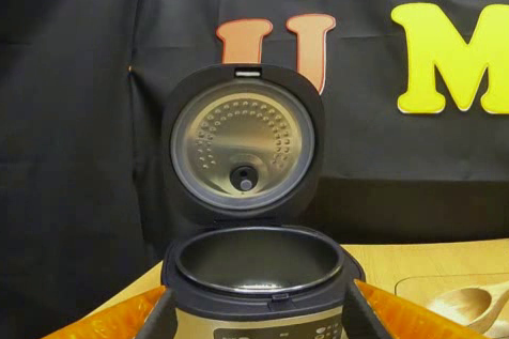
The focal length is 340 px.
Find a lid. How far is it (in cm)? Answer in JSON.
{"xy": [243, 111], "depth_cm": 42.5}
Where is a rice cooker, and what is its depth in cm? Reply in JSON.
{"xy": [271, 330], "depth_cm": 24.4}
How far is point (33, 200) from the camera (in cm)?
72.8
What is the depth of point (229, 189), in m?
0.46
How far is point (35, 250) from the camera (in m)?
0.72
